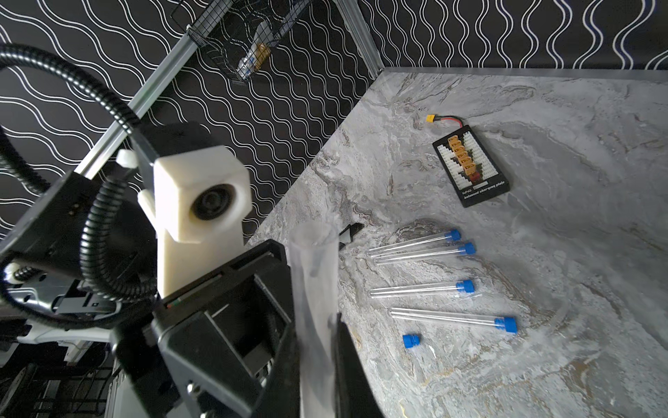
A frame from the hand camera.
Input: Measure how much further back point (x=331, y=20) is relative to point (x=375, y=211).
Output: 17.0cm
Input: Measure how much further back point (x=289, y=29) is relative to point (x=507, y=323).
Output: 33.1cm
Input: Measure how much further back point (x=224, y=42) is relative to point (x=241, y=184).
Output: 43.1cm
